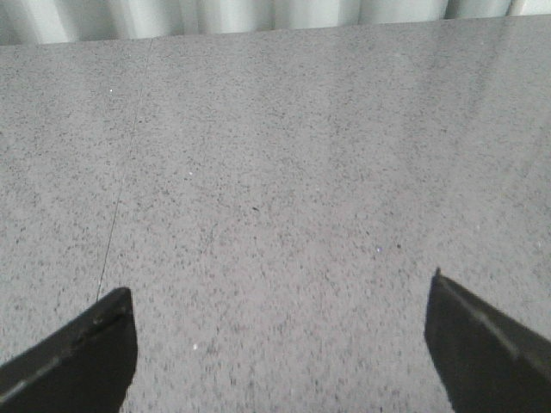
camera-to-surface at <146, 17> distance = 0.611 m.
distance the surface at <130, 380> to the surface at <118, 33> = 0.637 m.
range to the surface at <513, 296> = 0.315 m.
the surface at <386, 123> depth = 0.469 m.
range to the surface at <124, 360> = 0.105 m.
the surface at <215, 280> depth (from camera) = 0.327 m.
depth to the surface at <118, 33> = 0.641 m.
